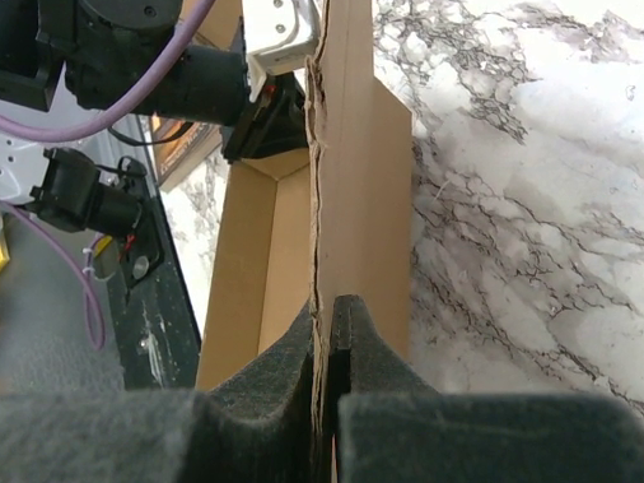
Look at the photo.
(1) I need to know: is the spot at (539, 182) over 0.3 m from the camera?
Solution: Yes
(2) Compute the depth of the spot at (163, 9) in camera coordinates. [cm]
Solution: I'd say 28.2 cm.
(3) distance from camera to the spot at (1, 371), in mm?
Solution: Estimated at 814 mm.
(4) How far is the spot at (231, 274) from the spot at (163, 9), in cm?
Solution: The distance is about 24.9 cm.
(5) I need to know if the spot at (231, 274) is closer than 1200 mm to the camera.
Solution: Yes
